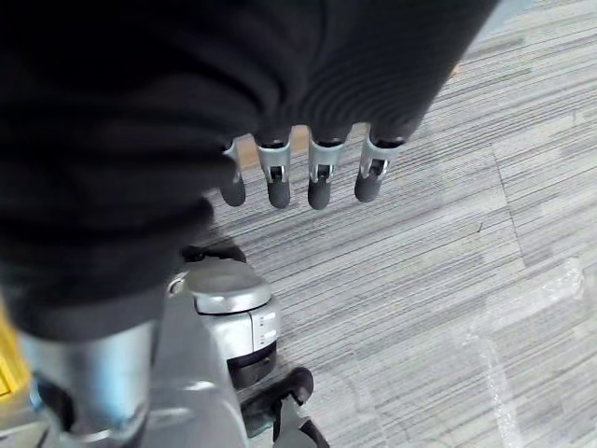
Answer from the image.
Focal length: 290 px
Identify whichever of the spot at pixel 571,339 and the spot at pixel 148,247 lies farther from the camera.
=> spot at pixel 571,339
Identify whichever of the spot at pixel 424,348 and the spot at pixel 147,328 lies farther from the camera.
=> spot at pixel 424,348
Identify whichever of the spot at pixel 338,261 and the spot at pixel 53,384 lies farther from the camera.
=> spot at pixel 338,261
Distance of the spot at pixel 105,319 from the lens (mm)? Number only.
=> 71
Estimate the true distance between the spot at pixel 571,339 and the spot at pixel 53,384. Use mm. Number only.
=> 977
